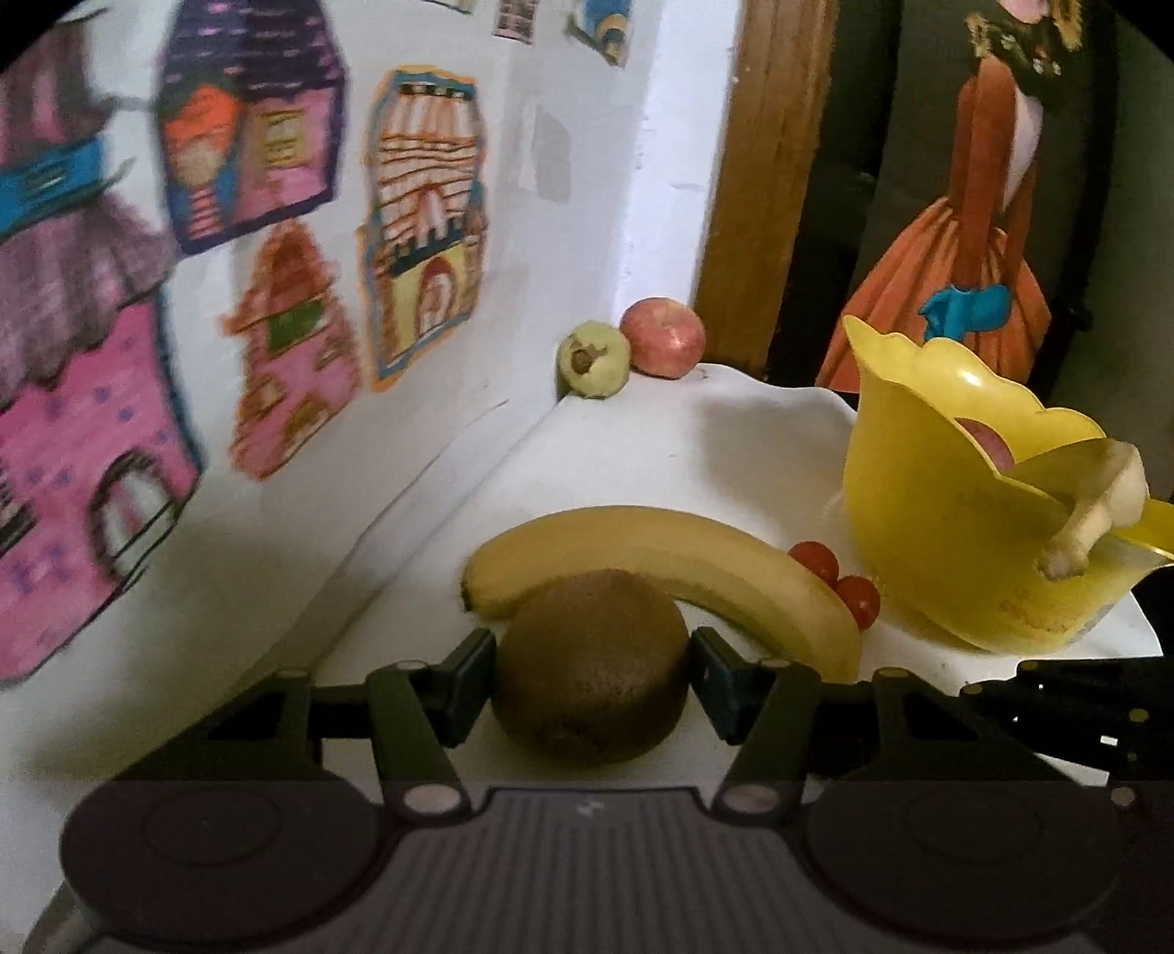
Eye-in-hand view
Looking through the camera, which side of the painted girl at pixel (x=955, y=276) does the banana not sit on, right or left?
right
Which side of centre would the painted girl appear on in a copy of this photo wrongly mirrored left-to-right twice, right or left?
right
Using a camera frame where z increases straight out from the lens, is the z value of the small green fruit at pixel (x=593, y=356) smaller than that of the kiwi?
no
